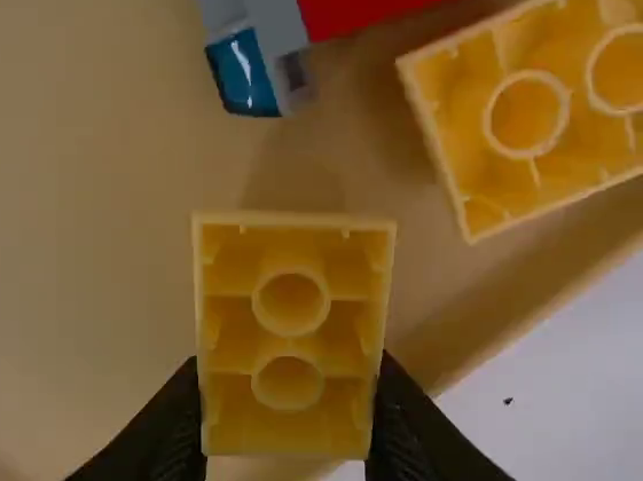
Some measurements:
How broad is the block located at (x=292, y=286) in cm? -> Somewhere near 3.2 cm.
Depth estimate for the block located at (x=292, y=286), please. Answer in cm. -> Around 8.0 cm.
